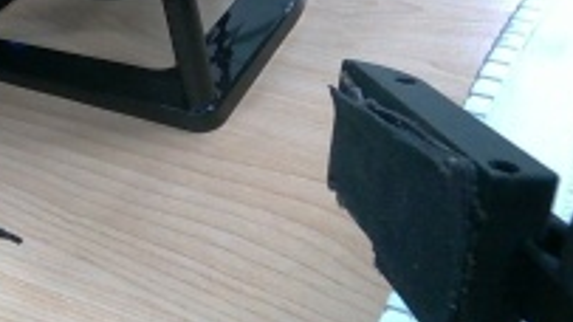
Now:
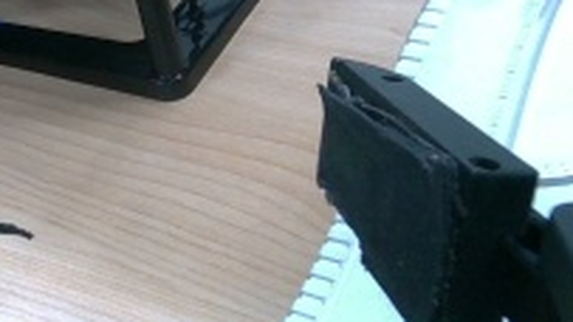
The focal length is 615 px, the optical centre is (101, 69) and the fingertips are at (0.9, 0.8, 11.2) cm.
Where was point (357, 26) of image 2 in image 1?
[394, 58]
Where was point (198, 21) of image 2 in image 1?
[228, 48]
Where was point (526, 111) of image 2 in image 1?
out of view
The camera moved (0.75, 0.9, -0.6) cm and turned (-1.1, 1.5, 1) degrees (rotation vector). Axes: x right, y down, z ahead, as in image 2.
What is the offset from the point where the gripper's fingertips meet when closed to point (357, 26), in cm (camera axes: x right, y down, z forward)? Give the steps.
Same point in image 1: (394, 58)
Lens distortion: small, but the point shifts too little to triangulate reliably
Depth by eye ≈ 33.4 cm
Right of the camera = (x − centre x) × depth ÷ focal length = (357 − 101) × 33.4 ÷ 615 = 13.9 cm
Down from the camera = (y − centre y) × depth ÷ focal length = (26 − 69) × 33.4 ÷ 615 = -2.3 cm
From the fingertips = (right, down, depth) − fingertips = (13.9, -2.3, 33.4) − (0.9, 0.8, 11.2) = (13.0, -3.1, 22.2) cm
Between the fingers? no
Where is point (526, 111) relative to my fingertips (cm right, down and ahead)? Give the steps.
Same point in image 1: out of view, so can't triangulate
Depth by eye ≈ 13.7 cm
Right of the camera = (x − centre x) × depth ÷ focal length = (526 − 101) × 13.7 ÷ 615 = 9.5 cm
Down from the camera = (y − centre y) × depth ÷ focal length = (111 − 69) × 13.7 ÷ 615 = 0.9 cm
From the fingertips = (right, down, depth) − fingertips = (9.5, 0.9, 13.7) − (0.9, 0.8, 11.2) = (8.6, 0.1, 2.5) cm
Between the fingers? no
